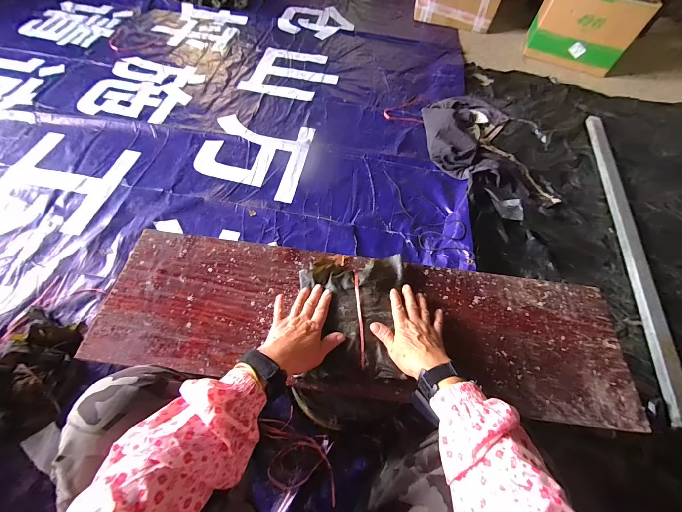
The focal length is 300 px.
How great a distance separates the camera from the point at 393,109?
1.38 meters

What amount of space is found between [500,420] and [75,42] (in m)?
2.19

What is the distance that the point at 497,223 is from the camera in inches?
41.81

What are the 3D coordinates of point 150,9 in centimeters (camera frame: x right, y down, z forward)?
(-102.4, -132.8, 161.1)

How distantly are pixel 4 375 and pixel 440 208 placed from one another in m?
1.27

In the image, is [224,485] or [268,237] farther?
[268,237]

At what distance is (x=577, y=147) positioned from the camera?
1.34 m

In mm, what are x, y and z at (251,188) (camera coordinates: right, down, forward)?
(-324, -247, 1086)

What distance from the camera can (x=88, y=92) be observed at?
1.26 metres

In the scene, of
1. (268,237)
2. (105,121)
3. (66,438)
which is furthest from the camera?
(105,121)

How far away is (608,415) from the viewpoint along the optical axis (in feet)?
1.55

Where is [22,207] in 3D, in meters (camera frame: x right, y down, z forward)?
(-1.006, -0.152, 0.944)

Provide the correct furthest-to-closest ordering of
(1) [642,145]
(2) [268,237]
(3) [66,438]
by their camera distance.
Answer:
(1) [642,145] → (2) [268,237] → (3) [66,438]

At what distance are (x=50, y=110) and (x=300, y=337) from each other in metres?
1.49

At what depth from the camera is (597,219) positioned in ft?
3.75

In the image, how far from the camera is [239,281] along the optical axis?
54.3 cm

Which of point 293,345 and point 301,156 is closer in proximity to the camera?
point 293,345

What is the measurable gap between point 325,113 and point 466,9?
1.17 metres

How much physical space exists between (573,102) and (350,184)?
4.158 feet

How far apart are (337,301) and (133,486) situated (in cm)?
32.7

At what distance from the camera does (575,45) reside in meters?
1.58

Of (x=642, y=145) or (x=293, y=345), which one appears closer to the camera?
(x=293, y=345)

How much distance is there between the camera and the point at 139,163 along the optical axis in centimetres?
110.2
